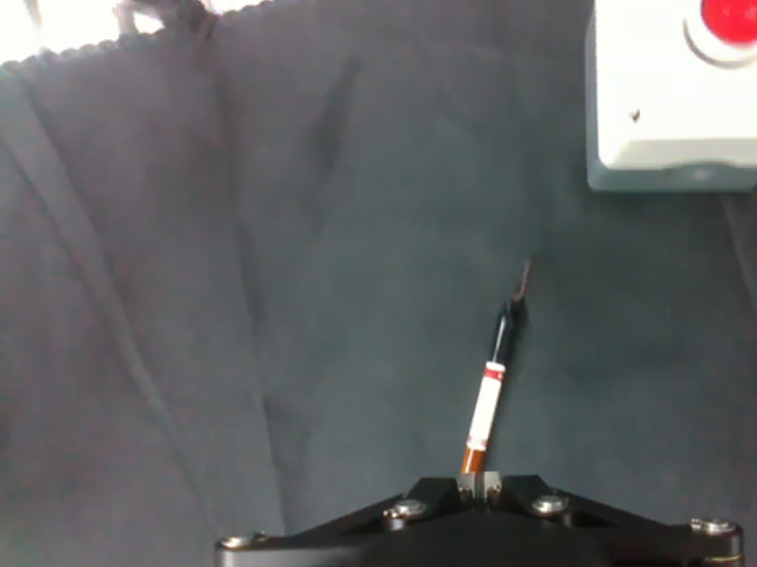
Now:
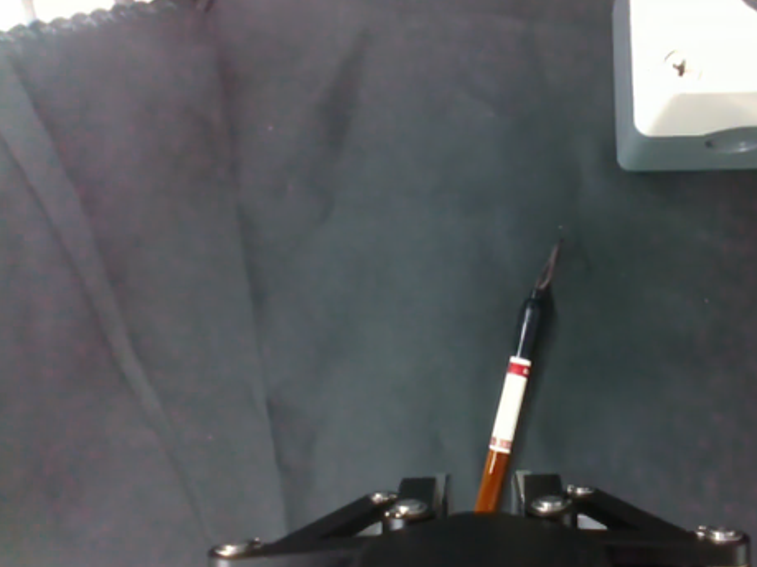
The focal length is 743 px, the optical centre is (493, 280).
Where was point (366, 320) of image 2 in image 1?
[355, 329]
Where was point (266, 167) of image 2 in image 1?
[262, 186]
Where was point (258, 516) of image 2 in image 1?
[255, 509]
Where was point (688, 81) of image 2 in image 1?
[642, 128]
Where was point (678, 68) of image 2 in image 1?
[634, 116]
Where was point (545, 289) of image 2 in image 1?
[519, 301]
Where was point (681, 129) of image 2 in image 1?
[640, 164]
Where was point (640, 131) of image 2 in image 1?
[604, 163]
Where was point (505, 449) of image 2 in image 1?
[481, 446]
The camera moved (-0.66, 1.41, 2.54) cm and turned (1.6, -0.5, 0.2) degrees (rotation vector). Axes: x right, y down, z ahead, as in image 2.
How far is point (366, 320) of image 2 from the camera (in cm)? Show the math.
In image 1: (355, 329)
Lens distortion: small
With the camera's turn undone = (355, 329) rotated by (-1.6, 0.5, -0.2) degrees = (362, 350)
Shift in y = 350 - 320 = 30 px
Pixels from centre = 350 - 280 = 70 px
Depth = (focal length × move down - pixels from centre × move ahead) / shift = (743 × 1.41 - 70 × 2.54) / 30 = (1047.63 - 177.8) / 30 = 869.83 / 30 = 29.0 cm
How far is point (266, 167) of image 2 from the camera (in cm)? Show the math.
In image 1: (262, 186)
Lens distortion: small
With the camera's turn undone = (262, 186) rotated by (-1.6, 0.5, -0.2) degrees = (270, 208)
Shift in y = 208 - 167 = 41 px
Pixels from centre = 208 - 280 = -72 px
Depth = (focal length × move down - pixels from centre × move ahead) / shift = (743 × 1.41 - (-72) × 2.54) / 41 = (1047.63 - (-182.88)) / 41 = 1230.51 / 41 = 30.0 cm
